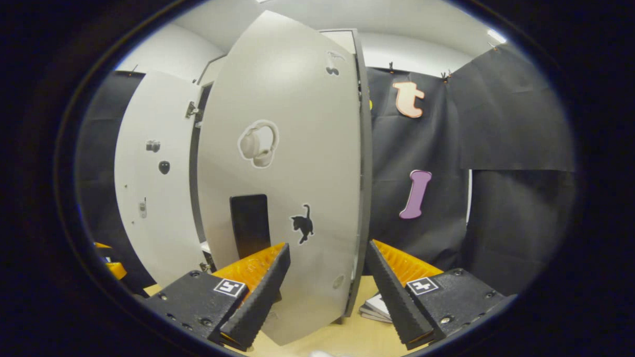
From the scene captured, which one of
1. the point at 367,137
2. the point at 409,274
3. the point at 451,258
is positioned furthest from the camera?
the point at 451,258

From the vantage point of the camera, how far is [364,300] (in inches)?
20.70

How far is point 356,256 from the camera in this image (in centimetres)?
29.7

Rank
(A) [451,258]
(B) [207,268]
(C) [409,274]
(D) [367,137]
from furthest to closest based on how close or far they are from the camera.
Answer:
1. (A) [451,258]
2. (B) [207,268]
3. (D) [367,137]
4. (C) [409,274]

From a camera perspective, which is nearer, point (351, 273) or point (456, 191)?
point (351, 273)

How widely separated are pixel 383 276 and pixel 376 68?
1.106 m

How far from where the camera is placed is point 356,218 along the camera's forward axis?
29.0 cm

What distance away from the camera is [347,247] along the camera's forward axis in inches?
11.19

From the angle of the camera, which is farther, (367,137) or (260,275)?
(367,137)

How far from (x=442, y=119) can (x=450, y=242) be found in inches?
32.03

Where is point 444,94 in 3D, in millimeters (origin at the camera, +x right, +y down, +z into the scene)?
(759, -583, 663)

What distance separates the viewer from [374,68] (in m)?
0.753

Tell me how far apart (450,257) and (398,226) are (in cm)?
49.1

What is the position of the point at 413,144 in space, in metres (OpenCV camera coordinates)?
(0.491, -0.197, 0.739)

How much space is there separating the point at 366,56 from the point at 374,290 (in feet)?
4.958

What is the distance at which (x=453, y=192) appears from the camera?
0.689 m

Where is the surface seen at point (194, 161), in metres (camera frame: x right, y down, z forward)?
(-0.377, -0.059, 0.407)

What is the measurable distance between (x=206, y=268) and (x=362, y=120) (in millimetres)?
675

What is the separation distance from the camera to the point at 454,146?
2.218 feet

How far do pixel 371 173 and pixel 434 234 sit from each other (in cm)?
79.4

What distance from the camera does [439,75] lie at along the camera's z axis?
65.0 cm

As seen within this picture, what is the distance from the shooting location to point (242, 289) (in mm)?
64

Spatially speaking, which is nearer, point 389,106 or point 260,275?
point 260,275
